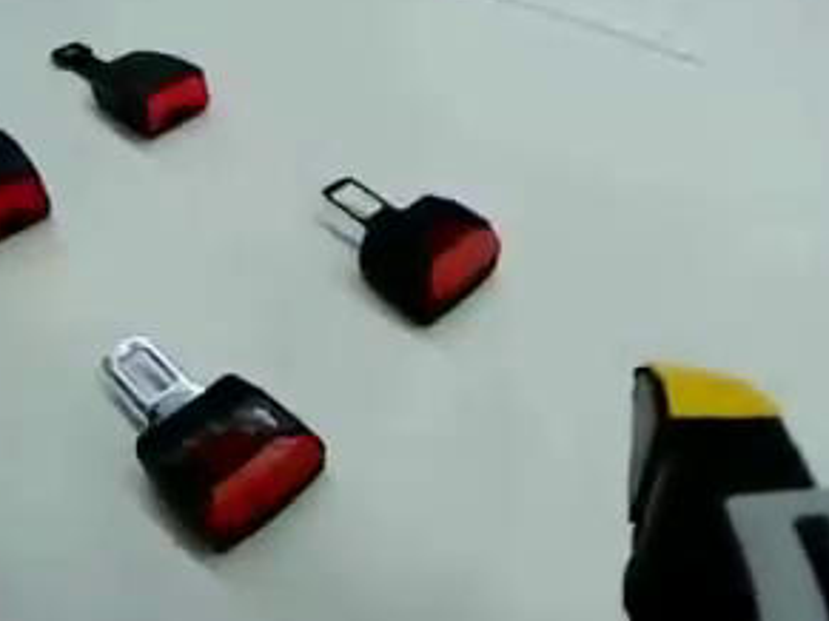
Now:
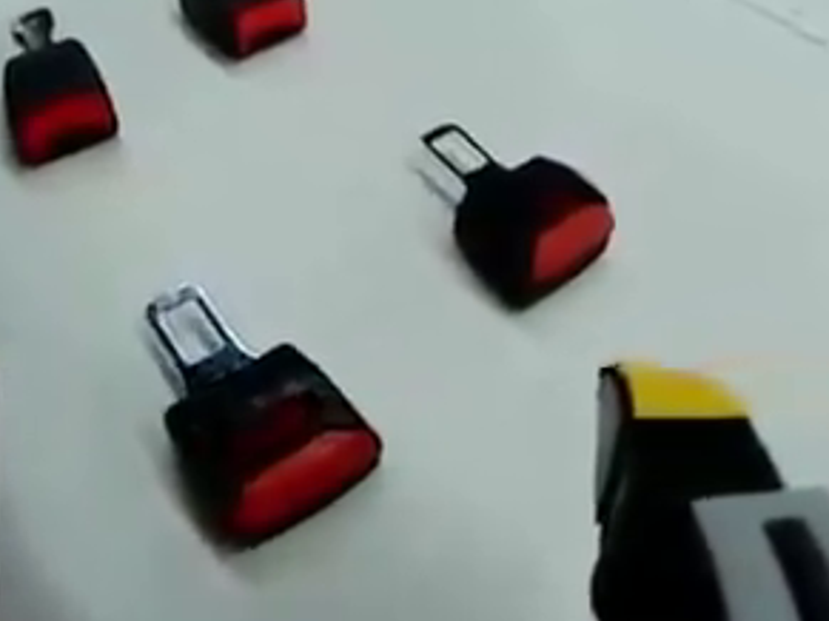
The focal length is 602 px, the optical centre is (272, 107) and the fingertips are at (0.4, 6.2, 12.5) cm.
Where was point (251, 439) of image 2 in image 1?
[211, 455]
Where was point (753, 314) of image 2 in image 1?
[645, 307]
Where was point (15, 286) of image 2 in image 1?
out of view
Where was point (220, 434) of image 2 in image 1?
[184, 455]
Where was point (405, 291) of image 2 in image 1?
[323, 323]
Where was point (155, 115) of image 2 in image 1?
[79, 195]
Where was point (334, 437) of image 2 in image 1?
[284, 443]
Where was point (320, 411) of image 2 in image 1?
[268, 425]
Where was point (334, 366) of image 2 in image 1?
[272, 389]
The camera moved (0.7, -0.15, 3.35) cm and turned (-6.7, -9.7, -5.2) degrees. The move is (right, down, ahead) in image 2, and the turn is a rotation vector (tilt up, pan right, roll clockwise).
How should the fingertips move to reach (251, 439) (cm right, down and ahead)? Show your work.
Same point in image 1: (211, 455)
Lens distortion: too large to triangulate
Depth ≈ 13.8 cm
Right of the camera ≈ -0.5 cm
Down from the camera ≈ 8.5 cm
From the fingertips = (right, down, depth) - fingertips = (-0.5, 8.5, 13.8) - (0.4, 6.2, 12.5) = (-0.9, 2.3, 1.3) cm
Between the fingers? no
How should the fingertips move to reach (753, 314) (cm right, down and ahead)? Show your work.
Same point in image 1: (645, 307)
Lens distortion: too large to triangulate
Depth ≈ 17.2 cm
Right of the camera ≈ 19.2 cm
Down from the camera ≈ 8.3 cm
From the fingertips = (right, down, depth) - fingertips = (19.2, 8.3, 17.2) - (0.4, 6.2, 12.5) = (18.8, 2.1, 4.7) cm
Between the fingers? no
